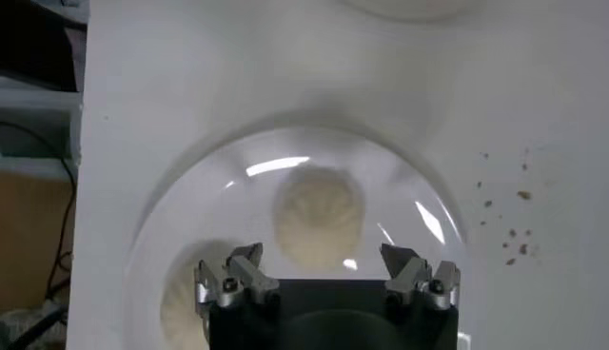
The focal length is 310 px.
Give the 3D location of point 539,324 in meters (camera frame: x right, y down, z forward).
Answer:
(0.242, 0.155, 0.323)

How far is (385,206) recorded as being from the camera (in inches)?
11.94

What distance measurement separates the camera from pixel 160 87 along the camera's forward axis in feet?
0.986

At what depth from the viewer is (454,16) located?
0.326 metres

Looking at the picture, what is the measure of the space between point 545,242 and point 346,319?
305 millimetres

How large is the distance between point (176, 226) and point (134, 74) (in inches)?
6.02

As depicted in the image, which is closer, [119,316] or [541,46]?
[119,316]

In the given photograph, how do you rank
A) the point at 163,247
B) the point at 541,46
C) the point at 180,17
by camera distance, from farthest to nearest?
1. the point at 541,46
2. the point at 180,17
3. the point at 163,247

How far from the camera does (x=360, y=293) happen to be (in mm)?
152

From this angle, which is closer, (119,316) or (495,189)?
(119,316)

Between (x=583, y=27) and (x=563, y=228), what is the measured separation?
22.0 cm

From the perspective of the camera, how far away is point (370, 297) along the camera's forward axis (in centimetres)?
15.0

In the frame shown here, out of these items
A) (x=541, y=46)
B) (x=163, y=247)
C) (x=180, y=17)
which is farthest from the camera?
(x=541, y=46)

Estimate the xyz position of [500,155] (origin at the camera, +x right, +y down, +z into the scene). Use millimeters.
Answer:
(203, -22, 326)

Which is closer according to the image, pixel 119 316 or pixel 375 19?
pixel 119 316

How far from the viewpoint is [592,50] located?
1.107 feet

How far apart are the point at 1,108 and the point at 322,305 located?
97.4 centimetres

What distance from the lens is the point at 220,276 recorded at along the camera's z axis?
0.158 meters

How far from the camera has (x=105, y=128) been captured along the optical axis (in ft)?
0.967

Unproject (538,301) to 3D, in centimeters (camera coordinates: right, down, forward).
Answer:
(24.1, 13.2, 32.4)

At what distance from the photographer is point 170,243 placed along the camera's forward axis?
0.925 feet

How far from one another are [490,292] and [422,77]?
0.766 feet

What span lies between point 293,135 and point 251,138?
38 mm
